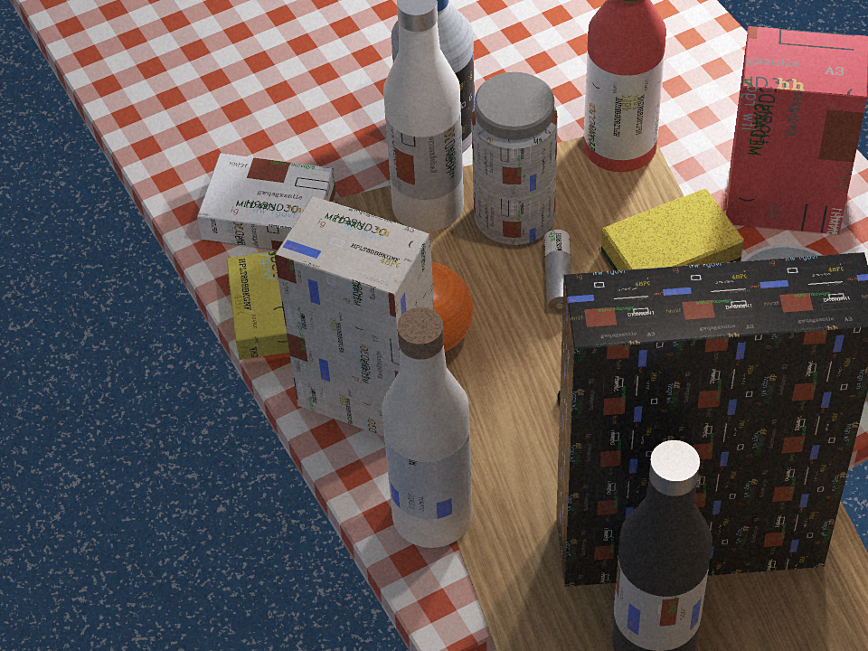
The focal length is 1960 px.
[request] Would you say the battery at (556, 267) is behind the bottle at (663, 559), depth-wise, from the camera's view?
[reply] yes
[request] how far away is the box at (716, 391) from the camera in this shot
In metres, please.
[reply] 1.23 m
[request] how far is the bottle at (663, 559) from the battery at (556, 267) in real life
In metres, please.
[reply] 0.38 m
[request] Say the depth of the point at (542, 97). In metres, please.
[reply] 1.52 m
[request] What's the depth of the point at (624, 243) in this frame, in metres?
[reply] 1.57 m
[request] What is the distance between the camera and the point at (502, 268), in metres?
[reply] 1.60 m
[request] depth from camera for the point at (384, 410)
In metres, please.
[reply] 1.34 m
